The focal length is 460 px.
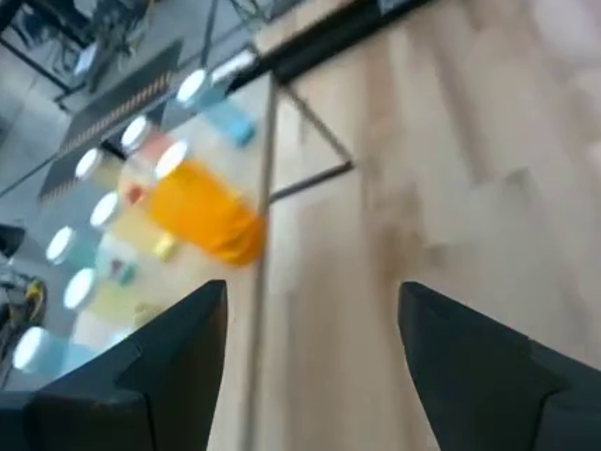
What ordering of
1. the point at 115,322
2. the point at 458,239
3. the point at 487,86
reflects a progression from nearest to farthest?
the point at 115,322
the point at 458,239
the point at 487,86

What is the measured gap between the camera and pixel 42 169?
11.922ft

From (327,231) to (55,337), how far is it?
26.6 cm

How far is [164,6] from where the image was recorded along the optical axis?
3.72 meters

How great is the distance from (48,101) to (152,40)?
1.56 meters

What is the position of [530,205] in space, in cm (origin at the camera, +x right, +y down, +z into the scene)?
(17.5, -1.5, 35.8)

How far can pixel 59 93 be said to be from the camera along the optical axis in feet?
13.66

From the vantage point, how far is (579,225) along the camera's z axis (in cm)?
33.0

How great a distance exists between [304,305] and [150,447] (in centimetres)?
38.1

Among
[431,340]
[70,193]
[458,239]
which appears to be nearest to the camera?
[431,340]

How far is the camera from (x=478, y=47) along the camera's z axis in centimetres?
46.4

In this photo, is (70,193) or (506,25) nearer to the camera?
(506,25)

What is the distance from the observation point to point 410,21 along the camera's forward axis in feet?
1.79

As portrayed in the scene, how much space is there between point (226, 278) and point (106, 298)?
0.08 meters

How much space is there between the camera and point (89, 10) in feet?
12.68

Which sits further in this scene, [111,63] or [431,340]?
[111,63]

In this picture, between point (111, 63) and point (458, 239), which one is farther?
point (111, 63)

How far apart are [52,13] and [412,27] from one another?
411.9cm

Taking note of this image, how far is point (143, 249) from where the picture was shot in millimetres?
336

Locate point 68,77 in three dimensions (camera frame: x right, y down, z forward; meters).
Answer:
(-2.106, -1.334, 3.960)

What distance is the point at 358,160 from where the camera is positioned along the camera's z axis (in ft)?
1.59

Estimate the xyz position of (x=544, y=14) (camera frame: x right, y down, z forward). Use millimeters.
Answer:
(229, -199, 437)

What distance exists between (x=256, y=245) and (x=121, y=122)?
315.0cm
